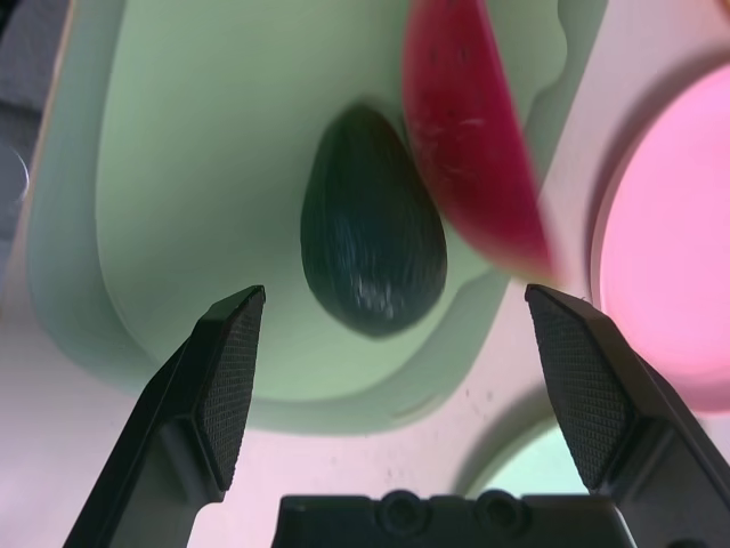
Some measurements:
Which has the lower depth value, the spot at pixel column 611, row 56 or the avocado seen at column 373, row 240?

the avocado seen at column 373, row 240

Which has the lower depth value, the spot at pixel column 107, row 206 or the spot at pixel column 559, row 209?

the spot at pixel column 107, row 206

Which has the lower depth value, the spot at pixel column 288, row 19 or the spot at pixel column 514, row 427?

the spot at pixel column 288, row 19

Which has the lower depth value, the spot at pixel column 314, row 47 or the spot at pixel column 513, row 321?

the spot at pixel column 314, row 47

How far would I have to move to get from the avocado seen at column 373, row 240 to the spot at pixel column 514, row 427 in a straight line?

5.6 inches

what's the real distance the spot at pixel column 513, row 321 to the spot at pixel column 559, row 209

2.4 inches

